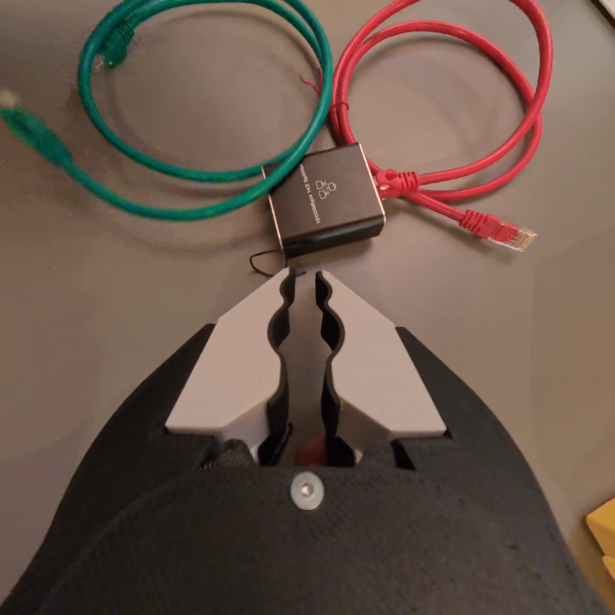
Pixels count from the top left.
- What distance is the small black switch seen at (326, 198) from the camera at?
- 14.7 centimeters.
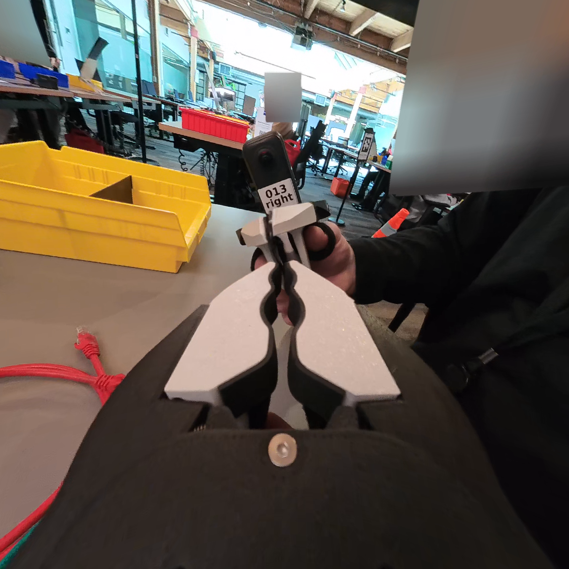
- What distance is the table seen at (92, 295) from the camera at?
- 29.5 centimeters.
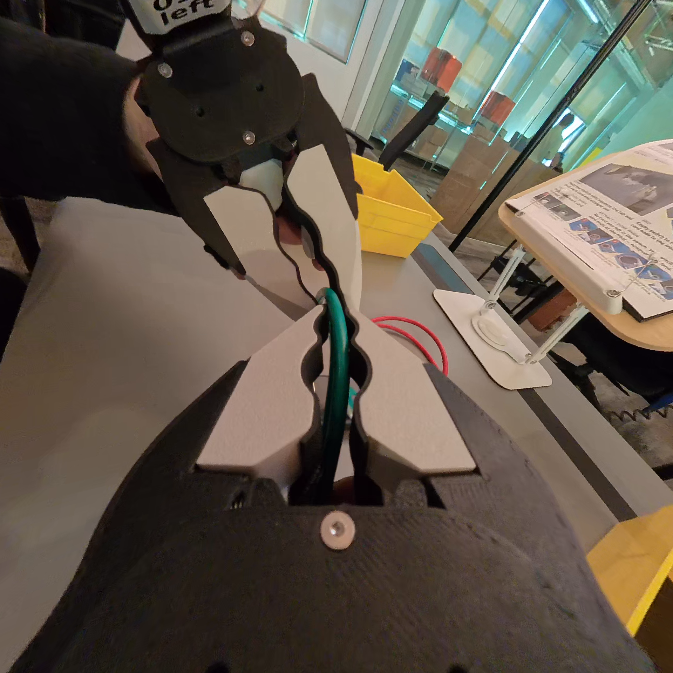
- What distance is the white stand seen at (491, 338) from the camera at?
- 50.2 centimeters.
